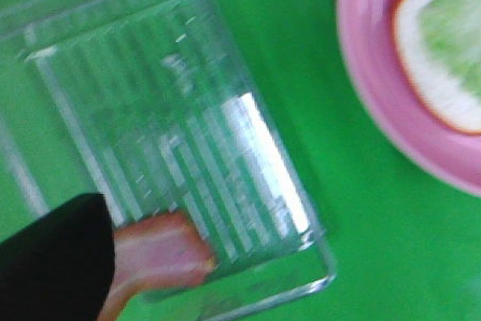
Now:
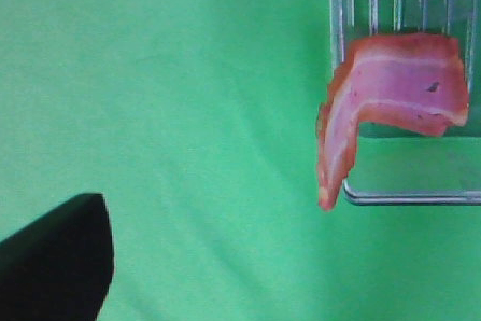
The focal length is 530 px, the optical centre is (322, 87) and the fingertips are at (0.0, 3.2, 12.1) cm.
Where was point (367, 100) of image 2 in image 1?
[134, 276]
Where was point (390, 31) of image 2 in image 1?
[132, 222]
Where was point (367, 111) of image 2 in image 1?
[137, 285]
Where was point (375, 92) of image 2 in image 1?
[138, 268]
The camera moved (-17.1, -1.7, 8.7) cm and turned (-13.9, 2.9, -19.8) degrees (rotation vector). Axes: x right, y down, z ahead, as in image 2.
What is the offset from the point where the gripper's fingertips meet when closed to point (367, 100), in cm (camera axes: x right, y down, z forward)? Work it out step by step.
Same point in image 1: (134, 276)
Lens distortion: small
Corrected for the turn = (134, 276) rotated by (13.9, -2.9, 19.8) degrees = (81, 69)
Disparity in x = 81 - 367 = -286 px
Pixels from centre = 81 - 322 = -241 px
Depth = (focal length * move right - pixels from centre * move ahead) / disparity = (530 * (-17.1) - (-241) * 8.7) / (-286) = (-9063 - (-2096.7)) / (-286) = -6966.3 / (-286) = 24.4 cm
Right of the camera = (x - centre x) * depth / focal length = (367 - 322) * 24.4 / 530 = 2.1 cm
Down from the camera = (y - centre y) * depth / focal length = (100 - 87) * 24.4 / 530 = 0.6 cm
From the fingertips = (right, down, depth) - fingertips = (2.1, 0.6, 24.4) - (0.0, 3.2, 12.1) = (2.1, -2.6, 12.3) cm
Is that point where the fingertips would close? no
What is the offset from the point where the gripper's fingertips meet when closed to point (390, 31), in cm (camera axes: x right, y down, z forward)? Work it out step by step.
Same point in image 1: (132, 222)
Lens distortion: small
Corrected for the turn = (132, 222) rotated by (13.9, -2.9, 19.8) degrees = (92, 18)
Disparity in x = 92 - 390 = -298 px
Pixels from centre = 92 - 322 = -230 px
Depth = (focal length * move right - pixels from centre * move ahead) / disparity = (530 * (-17.1) - (-230) * 8.7) / (-298) = (-9063 - (-2001)) / (-298) = -7062 / (-298) = 23.7 cm
Right of the camera = (x - centre x) * depth / focal length = (390 - 322) * 23.7 / 530 = 3.0 cm
Down from the camera = (y - centre y) * depth / focal length = (31 - 87) * 23.7 / 530 = -2.5 cm
From the fingertips = (right, down, depth) - fingertips = (3.0, -2.5, 23.7) - (0.0, 3.2, 12.1) = (3.0, -5.7, 11.6) cm
Is that point where the fingertips would close? no
